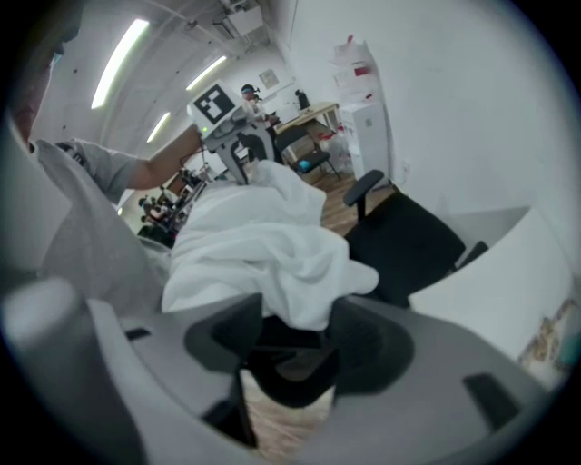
I want to know how far the point at (382, 269) is from the camera.
1: 0.29 m
2: 0.54 m
3: 0.15 m
Answer: 2: 0.54 m
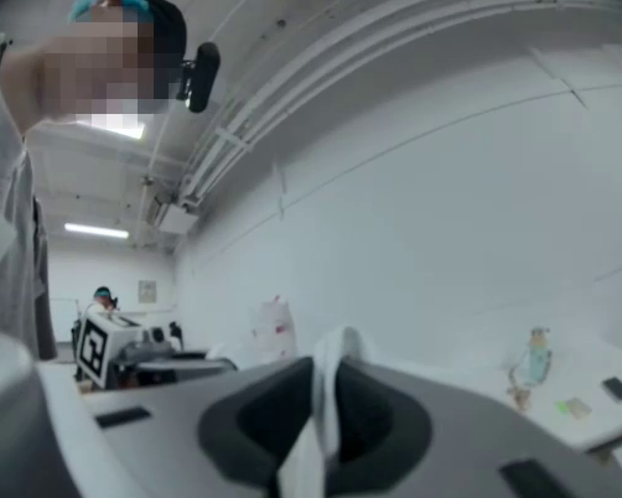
I want to know how far the point at (285, 291) is from the camera.
1: 1.59 m
2: 2.62 m
Answer: 1: 1.59 m
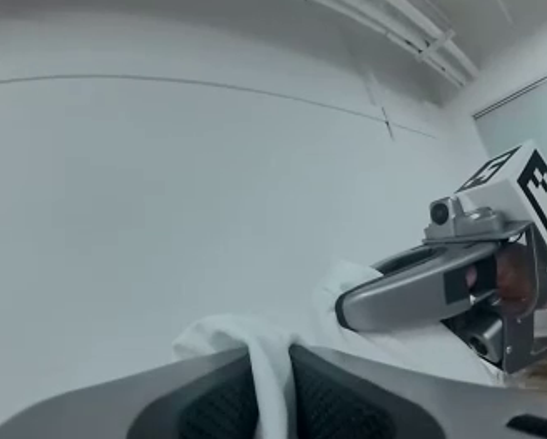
I want to know how far the point at (311, 373) is from the camera.
1: 0.08 m
2: 0.39 m
3: 0.18 m
4: 0.83 m
Answer: 1: 0.08 m
